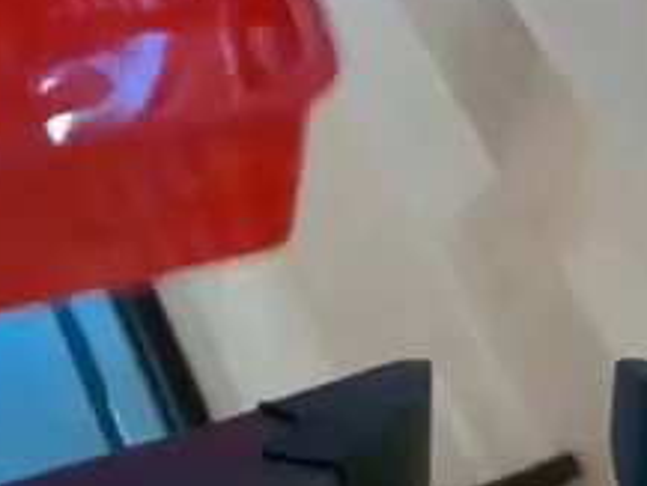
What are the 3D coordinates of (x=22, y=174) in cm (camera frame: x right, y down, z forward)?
(-4.3, -1.0, 14.7)

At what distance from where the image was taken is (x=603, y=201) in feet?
1.373

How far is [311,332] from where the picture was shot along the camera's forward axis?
55.4 centimetres

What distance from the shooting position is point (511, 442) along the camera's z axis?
454mm

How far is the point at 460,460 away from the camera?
1.564 ft

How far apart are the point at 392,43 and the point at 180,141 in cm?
37.9

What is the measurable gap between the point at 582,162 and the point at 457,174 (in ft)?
0.236

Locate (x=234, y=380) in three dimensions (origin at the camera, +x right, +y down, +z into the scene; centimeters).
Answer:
(-5.3, 8.4, 60.2)

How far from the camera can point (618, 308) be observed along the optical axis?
41.3 centimetres

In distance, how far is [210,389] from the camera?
0.619 m

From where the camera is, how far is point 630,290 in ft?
1.342

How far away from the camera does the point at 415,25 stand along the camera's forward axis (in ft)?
1.633

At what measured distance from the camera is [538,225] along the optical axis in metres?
0.444

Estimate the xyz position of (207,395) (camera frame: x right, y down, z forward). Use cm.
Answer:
(-7.1, 9.6, 62.2)
